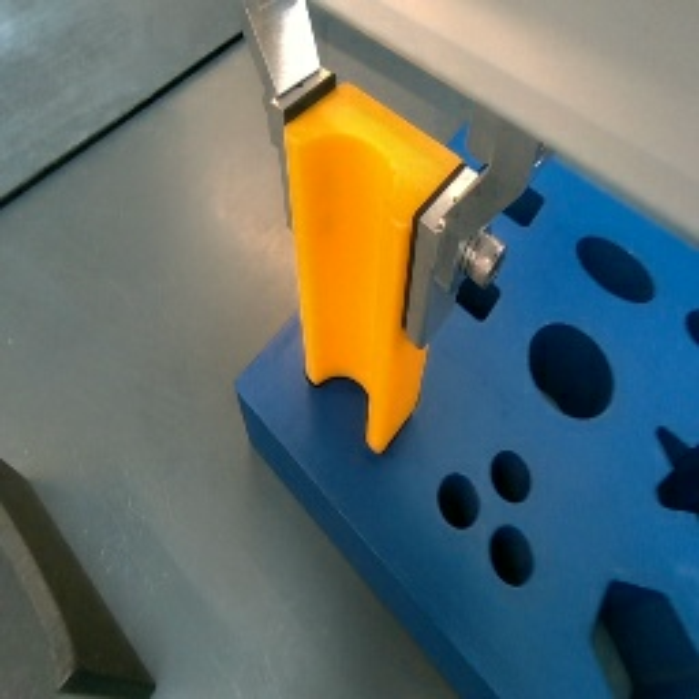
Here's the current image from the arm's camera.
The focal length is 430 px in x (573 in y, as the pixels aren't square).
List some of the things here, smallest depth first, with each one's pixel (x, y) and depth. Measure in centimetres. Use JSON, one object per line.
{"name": "dark gray curved block", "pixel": [91, 653], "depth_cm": 15.4}
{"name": "blue board with holes", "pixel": [533, 522], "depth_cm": 18.0}

